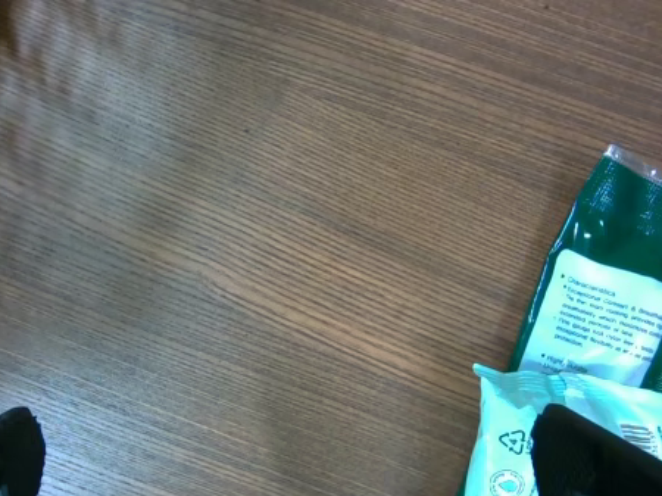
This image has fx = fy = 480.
- Right or left: which way to slide the gripper toward the package at (x=640, y=414)?
= right
- how far do the fingers have to go forward to get to the green packet at (x=645, y=321)
(in centimeters) Digits only.
= 9.8
- Relative to the gripper, is the green packet at (x=645, y=321) on the left? Return a boolean.
= false
- Tell me how far into the scene the package at (x=640, y=414) sits, measured from the camera. (in centimeters) Digits only.
= 18.4
